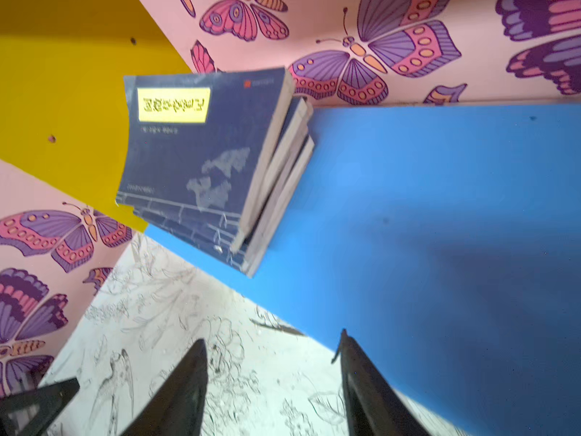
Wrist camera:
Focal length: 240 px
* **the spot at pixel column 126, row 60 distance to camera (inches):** 9.9
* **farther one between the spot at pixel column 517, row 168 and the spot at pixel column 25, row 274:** spot at pixel column 25, row 274
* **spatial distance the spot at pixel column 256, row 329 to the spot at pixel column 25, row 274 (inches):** 20.0
